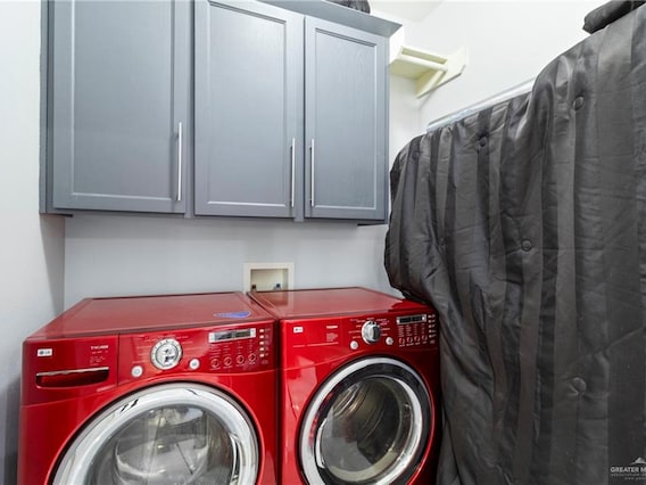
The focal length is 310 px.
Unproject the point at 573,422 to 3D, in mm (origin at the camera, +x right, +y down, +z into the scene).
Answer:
(629, 453, 807)

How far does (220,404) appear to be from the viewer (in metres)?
0.90

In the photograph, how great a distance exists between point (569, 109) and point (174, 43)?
1.35 meters

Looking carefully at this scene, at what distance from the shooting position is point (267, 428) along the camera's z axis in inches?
38.0

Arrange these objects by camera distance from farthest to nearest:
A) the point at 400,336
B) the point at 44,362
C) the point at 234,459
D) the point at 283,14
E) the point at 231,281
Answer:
the point at 231,281, the point at 283,14, the point at 400,336, the point at 234,459, the point at 44,362

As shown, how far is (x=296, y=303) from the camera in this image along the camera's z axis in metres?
1.33

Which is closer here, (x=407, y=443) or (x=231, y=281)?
(x=407, y=443)

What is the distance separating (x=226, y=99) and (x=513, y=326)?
52.4 inches

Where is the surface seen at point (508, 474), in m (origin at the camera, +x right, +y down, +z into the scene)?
(0.55, 0.69, 0.95)

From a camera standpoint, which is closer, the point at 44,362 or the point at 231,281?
the point at 44,362

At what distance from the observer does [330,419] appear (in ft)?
3.80

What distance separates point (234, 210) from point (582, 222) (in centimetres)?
115

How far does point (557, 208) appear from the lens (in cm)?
85

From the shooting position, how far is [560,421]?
833 millimetres

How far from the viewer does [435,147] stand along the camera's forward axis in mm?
1282

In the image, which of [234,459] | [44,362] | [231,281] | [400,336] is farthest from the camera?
[231,281]

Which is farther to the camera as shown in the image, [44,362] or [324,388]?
[324,388]

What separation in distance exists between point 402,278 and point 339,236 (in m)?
0.58

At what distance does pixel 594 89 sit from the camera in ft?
2.55

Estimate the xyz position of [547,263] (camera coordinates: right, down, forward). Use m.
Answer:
(0.61, 0.06, 0.88)

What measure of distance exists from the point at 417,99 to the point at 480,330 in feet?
5.37

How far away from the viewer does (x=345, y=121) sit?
150 cm

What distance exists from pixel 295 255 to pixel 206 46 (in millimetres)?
1066
